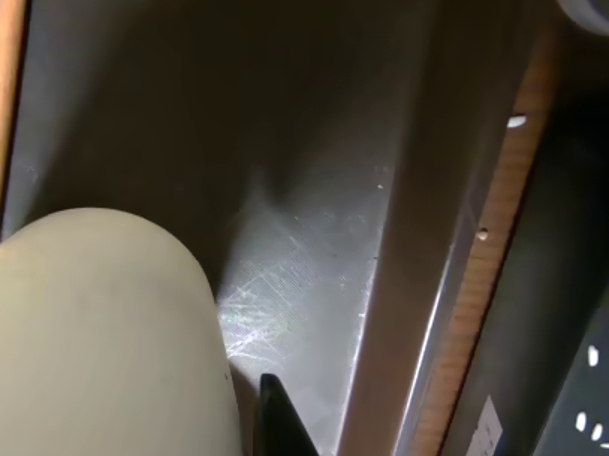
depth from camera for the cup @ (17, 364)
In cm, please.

6.2 centimetres

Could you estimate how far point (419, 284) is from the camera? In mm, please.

128 millimetres

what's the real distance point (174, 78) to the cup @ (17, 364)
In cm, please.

6.7 centimetres

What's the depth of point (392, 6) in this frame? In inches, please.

4.0 inches

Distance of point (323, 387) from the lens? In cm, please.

14.0 centimetres

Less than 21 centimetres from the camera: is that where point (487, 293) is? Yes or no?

yes

